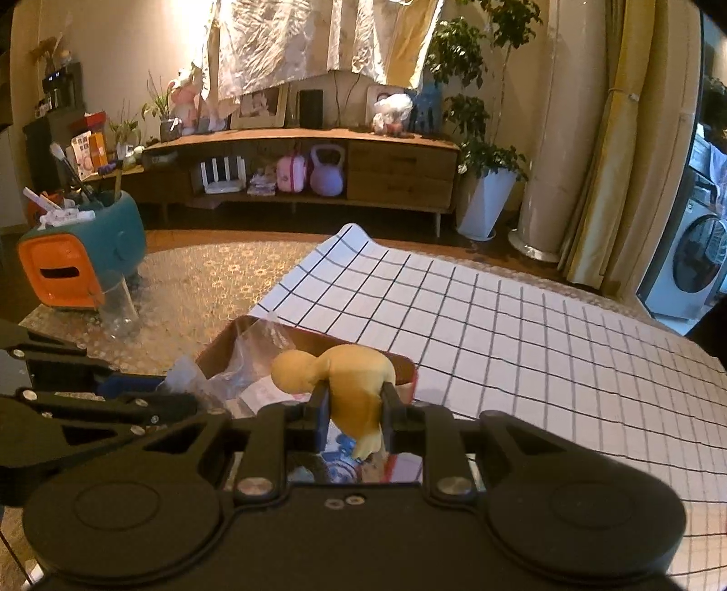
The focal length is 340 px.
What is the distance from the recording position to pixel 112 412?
0.118 metres

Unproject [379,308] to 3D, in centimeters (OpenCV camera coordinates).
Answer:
(2.8, -0.3, 43.8)

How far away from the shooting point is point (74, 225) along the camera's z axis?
31.5 centimetres

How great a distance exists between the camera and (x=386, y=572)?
3.8 cm

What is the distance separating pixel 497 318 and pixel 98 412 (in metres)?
0.443

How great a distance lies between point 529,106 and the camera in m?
1.315

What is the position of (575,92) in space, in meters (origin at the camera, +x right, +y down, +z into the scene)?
(0.952, -0.946, 1.014)

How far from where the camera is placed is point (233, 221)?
1.712 m

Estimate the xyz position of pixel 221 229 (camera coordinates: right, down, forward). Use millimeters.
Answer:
(-714, -427, 1652)

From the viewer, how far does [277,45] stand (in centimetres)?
126.4

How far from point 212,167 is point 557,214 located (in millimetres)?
1805

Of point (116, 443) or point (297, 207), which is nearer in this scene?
point (116, 443)

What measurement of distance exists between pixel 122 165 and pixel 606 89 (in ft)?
8.646

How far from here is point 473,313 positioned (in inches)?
17.21

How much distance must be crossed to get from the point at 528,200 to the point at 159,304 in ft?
5.431

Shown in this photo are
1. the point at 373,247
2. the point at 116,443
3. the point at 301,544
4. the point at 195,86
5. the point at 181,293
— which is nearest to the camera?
the point at 301,544

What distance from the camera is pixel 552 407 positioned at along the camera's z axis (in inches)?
12.47

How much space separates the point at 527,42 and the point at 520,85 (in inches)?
9.70

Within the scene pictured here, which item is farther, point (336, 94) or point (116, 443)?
point (336, 94)

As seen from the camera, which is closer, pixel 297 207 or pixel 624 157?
pixel 624 157

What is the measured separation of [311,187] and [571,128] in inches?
50.69

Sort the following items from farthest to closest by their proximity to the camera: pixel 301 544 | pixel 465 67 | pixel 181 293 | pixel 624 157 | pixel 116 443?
1. pixel 465 67
2. pixel 624 157
3. pixel 181 293
4. pixel 116 443
5. pixel 301 544

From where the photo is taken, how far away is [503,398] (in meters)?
0.328
